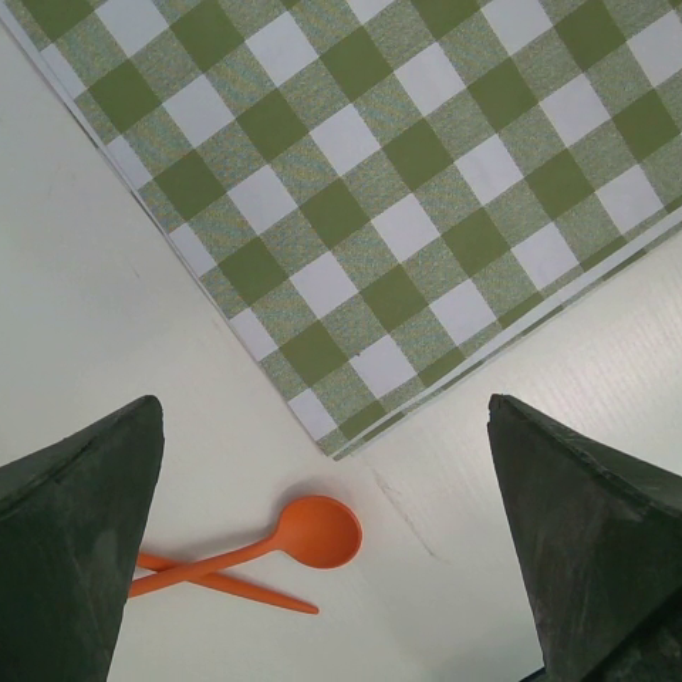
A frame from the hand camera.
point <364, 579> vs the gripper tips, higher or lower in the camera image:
lower
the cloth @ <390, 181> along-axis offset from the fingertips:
14.7 cm
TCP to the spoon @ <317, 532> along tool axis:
2.7 cm
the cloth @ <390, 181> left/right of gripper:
right
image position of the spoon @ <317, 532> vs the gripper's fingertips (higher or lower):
lower
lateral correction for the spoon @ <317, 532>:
left: 0.5 cm
